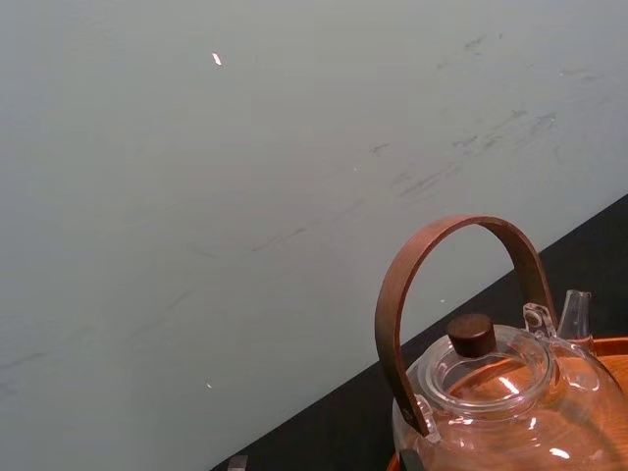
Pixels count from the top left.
Next: depth of point x=279, y=298 minus depth of point x=136, y=183.
A: 90mm B: 55mm
B
Does point x=200, y=226 fall at a range of less than 290mm from the camera?
A: Yes B: No
B
Range to point x=203, y=109?
A: 218mm B: 362mm
B
What is the distance between the camera and point x=476, y=384?
A: 224mm B: 468mm C: 108mm D: 975mm
A
What's the z-distance of point x=456, y=403 from the camera?
A: 104mm B: 213mm C: 149mm D: 72mm
B
Along the viewing direction, how far away is point x=477, y=349?
A: 150mm B: 211mm C: 106mm
B
Measure point x=136, y=183 to point x=203, y=109, straight line.
A: 192mm B: 93mm
B
distance point x=476, y=384 and point x=200, y=226
A: 603mm B: 276mm
B
